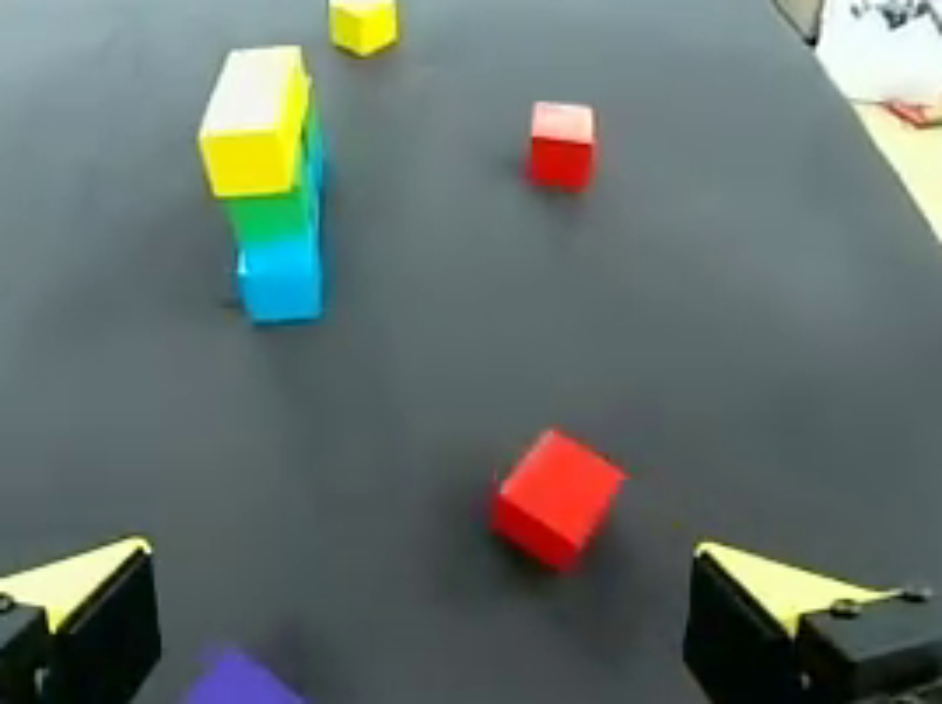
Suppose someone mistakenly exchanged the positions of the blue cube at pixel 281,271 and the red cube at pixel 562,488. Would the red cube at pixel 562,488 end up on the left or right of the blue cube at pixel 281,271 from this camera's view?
left
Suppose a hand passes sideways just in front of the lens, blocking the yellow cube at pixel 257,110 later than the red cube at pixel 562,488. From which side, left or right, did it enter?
right
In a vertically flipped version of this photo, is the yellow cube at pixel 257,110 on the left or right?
left
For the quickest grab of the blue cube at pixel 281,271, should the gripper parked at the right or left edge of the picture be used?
left
